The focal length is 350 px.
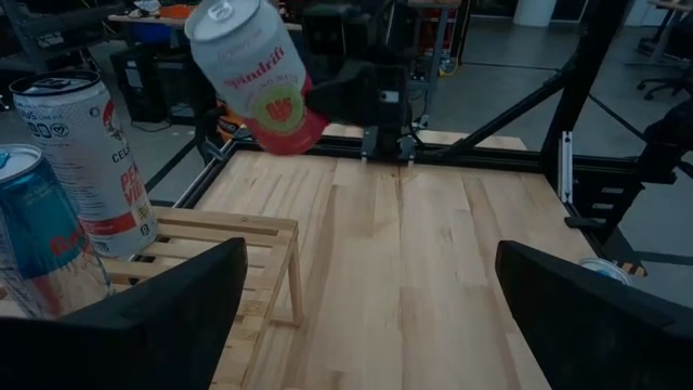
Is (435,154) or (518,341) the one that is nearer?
(518,341)

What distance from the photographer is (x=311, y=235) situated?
0.610m

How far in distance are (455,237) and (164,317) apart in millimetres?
599

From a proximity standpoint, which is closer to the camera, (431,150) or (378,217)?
(378,217)

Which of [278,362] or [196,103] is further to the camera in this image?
[196,103]

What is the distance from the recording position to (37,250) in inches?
8.45

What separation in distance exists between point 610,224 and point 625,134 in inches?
117.53

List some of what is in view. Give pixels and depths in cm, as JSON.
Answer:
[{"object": "can", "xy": [257, 76], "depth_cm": 24.2}]

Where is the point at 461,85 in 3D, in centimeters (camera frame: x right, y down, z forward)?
(129.5, -129.5, 399.6)

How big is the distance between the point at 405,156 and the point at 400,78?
19.12 inches

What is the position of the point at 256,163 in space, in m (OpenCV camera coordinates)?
(-0.212, -0.081, 0.803)

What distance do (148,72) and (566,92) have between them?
2943 millimetres

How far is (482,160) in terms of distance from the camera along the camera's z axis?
817 mm

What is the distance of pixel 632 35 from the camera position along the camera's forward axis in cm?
594.7

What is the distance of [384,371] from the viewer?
42.0 centimetres

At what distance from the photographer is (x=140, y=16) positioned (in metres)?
2.704

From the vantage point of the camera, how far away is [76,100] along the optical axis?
0.811 feet

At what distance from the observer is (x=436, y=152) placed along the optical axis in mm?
819
